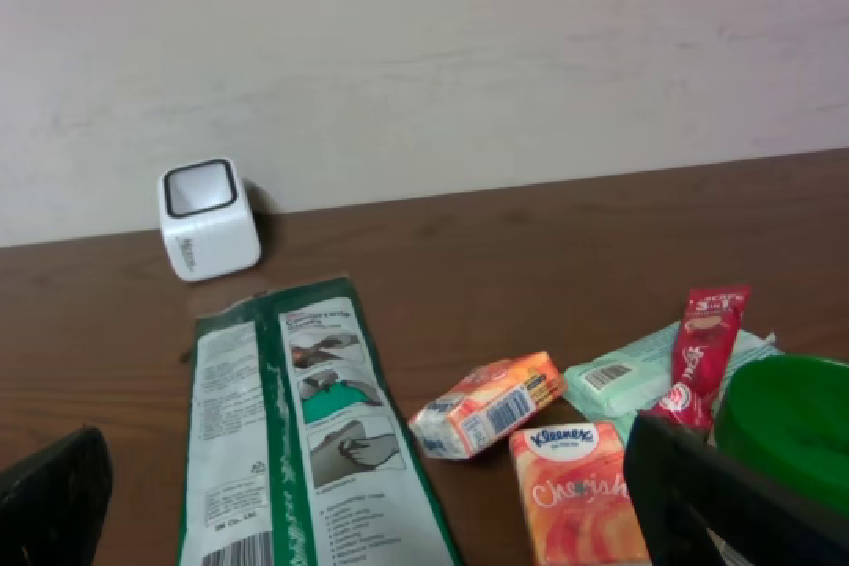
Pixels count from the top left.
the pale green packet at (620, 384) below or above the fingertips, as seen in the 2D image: above
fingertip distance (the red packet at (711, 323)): 28.9 cm
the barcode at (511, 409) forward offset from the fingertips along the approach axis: 13.9 cm
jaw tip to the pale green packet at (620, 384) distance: 24.5 cm
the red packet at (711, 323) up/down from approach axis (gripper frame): down by 7.4 cm
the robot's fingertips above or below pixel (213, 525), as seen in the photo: above
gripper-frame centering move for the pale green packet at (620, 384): right by 14.7 cm / down by 10.2 cm
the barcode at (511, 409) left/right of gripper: right
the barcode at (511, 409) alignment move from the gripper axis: right by 7.8 cm / down by 9.7 cm
